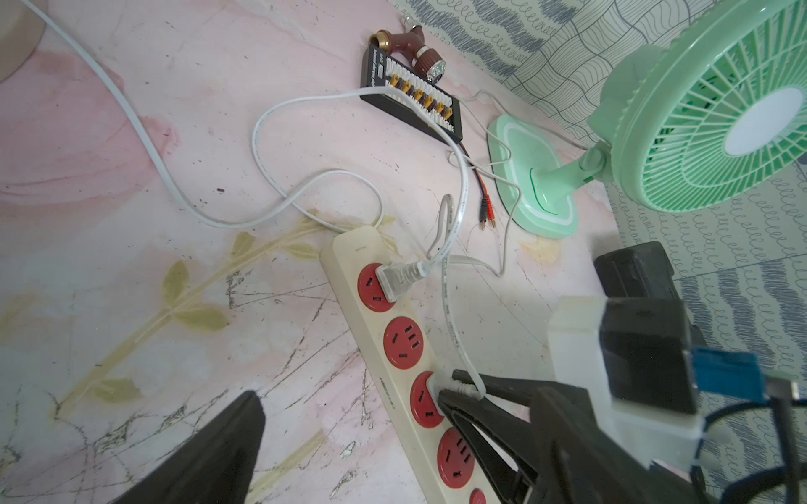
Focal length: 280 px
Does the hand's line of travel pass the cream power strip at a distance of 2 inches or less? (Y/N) N.
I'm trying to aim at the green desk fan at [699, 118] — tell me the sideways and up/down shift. Right: 10.9 inches, up: 2.7 inches.
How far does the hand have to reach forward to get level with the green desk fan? 8.6 inches.
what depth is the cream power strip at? 8.5 inches.
